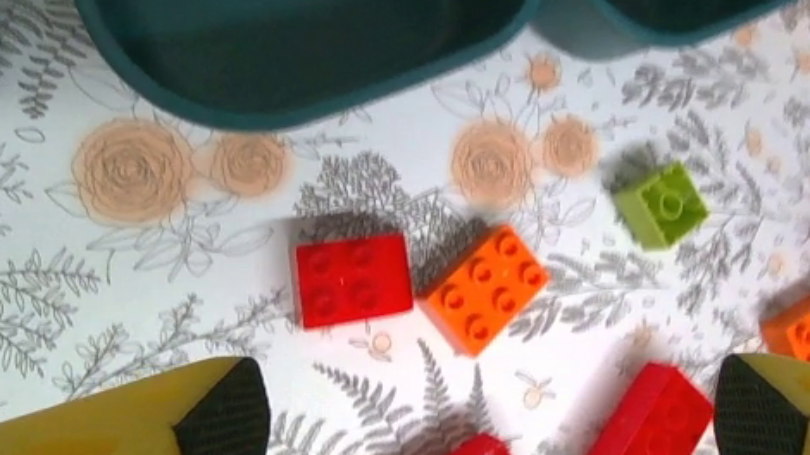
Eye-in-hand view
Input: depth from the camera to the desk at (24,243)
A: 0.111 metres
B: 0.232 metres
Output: B
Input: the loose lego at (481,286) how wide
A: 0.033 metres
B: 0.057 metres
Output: A
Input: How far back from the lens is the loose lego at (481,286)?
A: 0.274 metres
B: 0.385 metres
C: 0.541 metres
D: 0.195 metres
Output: A
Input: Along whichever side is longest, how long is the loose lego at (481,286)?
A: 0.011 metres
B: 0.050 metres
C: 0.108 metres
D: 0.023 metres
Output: B
